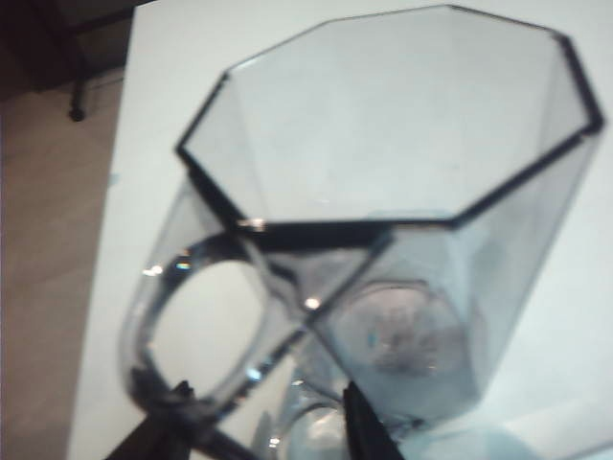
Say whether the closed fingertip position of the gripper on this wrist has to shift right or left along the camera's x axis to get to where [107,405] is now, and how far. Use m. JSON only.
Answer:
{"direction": "left", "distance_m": 0.069}

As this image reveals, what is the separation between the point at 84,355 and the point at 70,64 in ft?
9.139

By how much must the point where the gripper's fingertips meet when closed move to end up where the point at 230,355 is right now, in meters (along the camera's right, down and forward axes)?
(-0.024, 0.013, 0.078)

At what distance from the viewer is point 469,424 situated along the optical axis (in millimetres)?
138

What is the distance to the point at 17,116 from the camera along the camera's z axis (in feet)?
7.673

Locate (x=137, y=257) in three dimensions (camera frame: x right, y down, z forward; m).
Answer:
(-0.089, 0.015, 0.222)

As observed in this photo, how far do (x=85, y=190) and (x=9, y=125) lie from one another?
3.366 ft

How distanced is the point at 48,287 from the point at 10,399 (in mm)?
361

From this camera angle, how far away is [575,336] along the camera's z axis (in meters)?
0.149

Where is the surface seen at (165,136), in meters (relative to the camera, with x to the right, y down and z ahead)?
(-0.103, -0.064, 0.306)

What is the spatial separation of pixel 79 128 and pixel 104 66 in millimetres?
707

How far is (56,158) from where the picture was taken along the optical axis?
1911mm

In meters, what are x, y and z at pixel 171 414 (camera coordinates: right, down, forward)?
(-0.027, 0.036, 0.084)

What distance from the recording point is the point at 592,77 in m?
0.249

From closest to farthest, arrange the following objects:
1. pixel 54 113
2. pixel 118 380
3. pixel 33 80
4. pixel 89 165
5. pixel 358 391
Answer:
pixel 358 391
pixel 118 380
pixel 89 165
pixel 54 113
pixel 33 80

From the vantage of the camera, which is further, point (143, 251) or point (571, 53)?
point (571, 53)

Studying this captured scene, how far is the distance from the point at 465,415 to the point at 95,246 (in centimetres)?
148.9

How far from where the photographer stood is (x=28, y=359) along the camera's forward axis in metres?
1.152

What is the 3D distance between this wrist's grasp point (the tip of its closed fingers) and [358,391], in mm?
19

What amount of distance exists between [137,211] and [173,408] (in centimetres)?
18.5

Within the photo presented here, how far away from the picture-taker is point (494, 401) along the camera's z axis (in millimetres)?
141

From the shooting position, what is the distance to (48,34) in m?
2.337

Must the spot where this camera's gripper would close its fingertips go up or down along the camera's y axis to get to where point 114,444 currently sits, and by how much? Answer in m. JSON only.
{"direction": "down", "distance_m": 0.039}

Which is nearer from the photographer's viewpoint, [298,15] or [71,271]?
[298,15]

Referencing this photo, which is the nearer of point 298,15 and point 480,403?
point 480,403

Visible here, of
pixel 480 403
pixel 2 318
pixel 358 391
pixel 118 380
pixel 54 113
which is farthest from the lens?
pixel 54 113

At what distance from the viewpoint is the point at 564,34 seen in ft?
0.941
